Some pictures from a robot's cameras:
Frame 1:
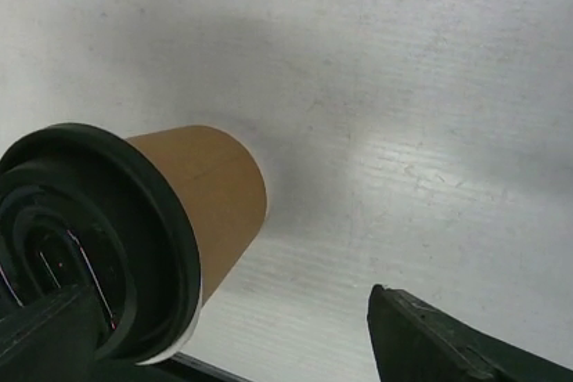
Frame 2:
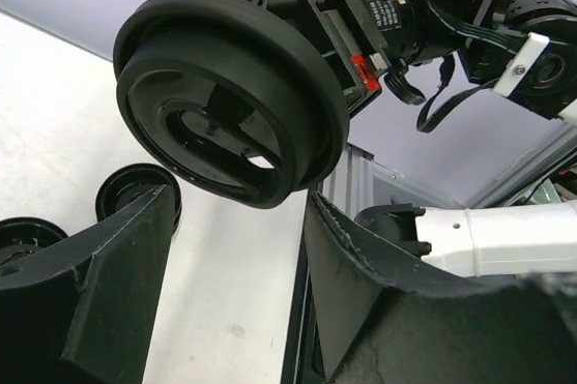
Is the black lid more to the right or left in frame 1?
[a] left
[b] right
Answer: a
